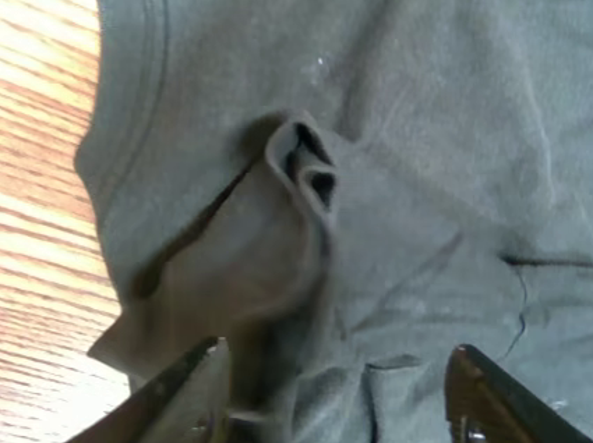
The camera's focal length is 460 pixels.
What's the remaining forward stroke to the cloth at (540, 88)?
Answer:
Approximately 5.6 inches
What's the left-right and up-down distance between where the gripper is pointing and the cloth?
Answer:
Right by 3.7 inches / up by 1.1 inches
